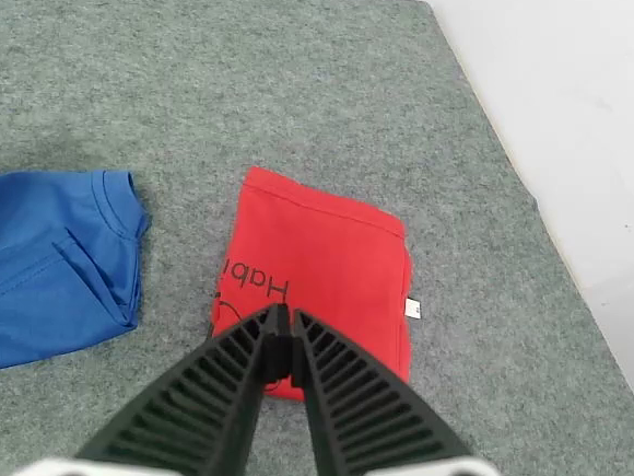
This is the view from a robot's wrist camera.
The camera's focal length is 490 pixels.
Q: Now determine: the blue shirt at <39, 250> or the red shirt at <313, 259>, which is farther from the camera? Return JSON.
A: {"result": "red shirt"}
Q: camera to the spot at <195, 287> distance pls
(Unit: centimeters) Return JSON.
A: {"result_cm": 36.7}
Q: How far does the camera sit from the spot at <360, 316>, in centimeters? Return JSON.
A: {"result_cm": 37.6}
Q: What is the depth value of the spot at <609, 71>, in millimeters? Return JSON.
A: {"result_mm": 429}
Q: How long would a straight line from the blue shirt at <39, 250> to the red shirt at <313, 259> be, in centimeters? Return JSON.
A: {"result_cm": 18.8}
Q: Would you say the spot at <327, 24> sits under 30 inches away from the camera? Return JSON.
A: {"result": true}
